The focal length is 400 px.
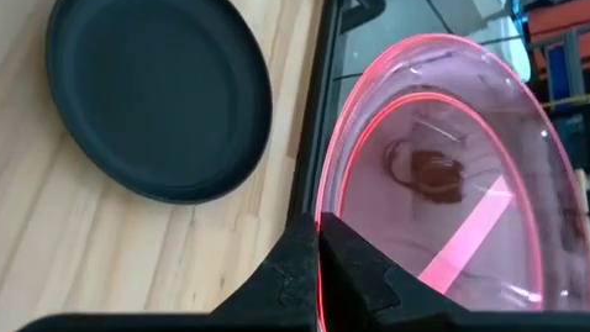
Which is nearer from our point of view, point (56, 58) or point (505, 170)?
point (505, 170)

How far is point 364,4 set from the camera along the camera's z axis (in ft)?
1.81

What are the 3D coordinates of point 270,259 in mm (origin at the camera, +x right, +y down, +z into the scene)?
(-5, 18, 76)

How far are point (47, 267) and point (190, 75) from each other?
0.18 metres

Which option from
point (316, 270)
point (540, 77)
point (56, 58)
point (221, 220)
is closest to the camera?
point (316, 270)

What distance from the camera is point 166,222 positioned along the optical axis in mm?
313

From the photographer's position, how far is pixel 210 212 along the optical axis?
13.63 inches

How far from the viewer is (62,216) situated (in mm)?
256

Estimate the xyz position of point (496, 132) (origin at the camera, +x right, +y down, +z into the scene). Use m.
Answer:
(0.092, -0.015, 0.185)

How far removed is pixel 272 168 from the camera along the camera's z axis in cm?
41.1

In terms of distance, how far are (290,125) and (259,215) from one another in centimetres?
11.1

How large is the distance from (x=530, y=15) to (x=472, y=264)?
523.5 centimetres

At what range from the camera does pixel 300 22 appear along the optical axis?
1.581ft

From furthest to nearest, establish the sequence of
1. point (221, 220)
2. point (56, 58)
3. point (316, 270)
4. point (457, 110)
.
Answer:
point (221, 220), point (56, 58), point (457, 110), point (316, 270)

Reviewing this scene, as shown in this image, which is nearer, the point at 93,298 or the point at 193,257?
the point at 93,298

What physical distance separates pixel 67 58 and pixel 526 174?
0.917 ft

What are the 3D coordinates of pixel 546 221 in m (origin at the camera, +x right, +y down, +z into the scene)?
(0.118, 0.026, 0.192)

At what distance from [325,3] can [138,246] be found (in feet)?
1.28

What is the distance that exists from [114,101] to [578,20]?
16.843 feet

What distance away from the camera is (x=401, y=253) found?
0.15 m

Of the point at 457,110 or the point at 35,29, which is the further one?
the point at 35,29

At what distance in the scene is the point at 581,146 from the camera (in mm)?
2607

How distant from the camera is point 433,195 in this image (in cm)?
16.4
